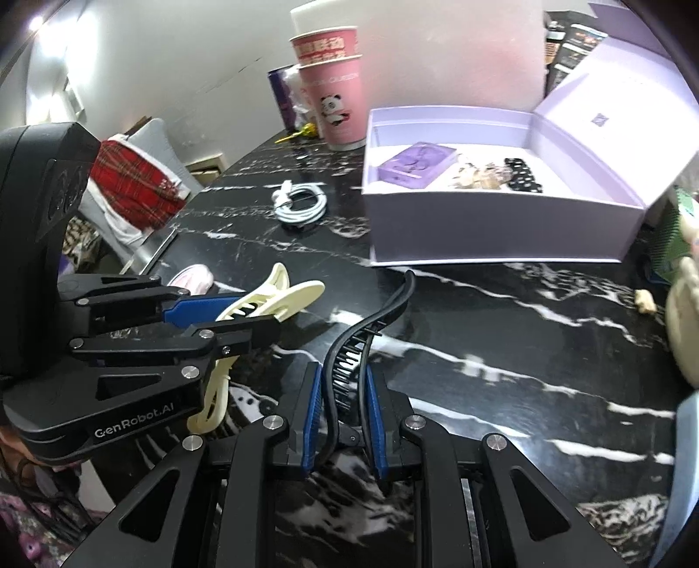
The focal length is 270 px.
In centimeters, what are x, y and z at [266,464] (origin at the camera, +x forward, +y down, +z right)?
(6.0, 4.4, -2.1)

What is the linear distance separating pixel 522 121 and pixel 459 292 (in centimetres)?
28.9

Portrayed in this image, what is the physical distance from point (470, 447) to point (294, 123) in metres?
0.558

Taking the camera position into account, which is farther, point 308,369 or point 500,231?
point 500,231

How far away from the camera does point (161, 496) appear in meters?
0.044

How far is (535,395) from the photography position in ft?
0.360

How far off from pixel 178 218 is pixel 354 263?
29.8 centimetres

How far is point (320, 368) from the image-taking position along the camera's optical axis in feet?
0.368

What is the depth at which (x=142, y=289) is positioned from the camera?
130mm

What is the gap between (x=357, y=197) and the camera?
24.8cm

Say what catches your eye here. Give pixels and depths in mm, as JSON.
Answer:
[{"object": "box", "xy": [481, 232], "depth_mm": 150}]

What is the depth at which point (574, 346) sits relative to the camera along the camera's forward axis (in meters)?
0.117

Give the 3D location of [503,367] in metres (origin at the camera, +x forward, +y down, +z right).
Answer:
(0.124, 0.037, 0.086)

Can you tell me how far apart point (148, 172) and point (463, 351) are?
1.010 m

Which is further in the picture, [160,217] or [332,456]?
[160,217]

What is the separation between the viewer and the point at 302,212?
0.753 feet

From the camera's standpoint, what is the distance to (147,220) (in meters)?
0.681

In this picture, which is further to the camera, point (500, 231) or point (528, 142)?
point (528, 142)
